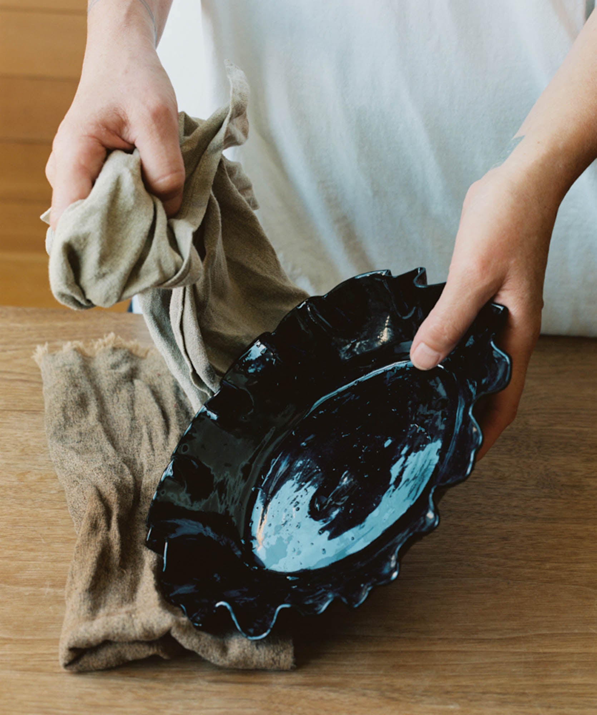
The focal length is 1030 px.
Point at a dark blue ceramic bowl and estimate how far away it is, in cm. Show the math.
Pixel: (321, 457)
Endpoints: (181, 605), (487, 305)
Apparent size = √((487 − 181)² + (605 − 305)²) = 429 px
Physical size ≈ 26.0 cm
Depth = focal length × physical size / apparent size = 1030 × 26.0 / 429 = 62.4 cm
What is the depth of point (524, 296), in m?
0.579
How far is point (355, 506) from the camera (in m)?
0.609
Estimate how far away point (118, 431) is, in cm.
70.8
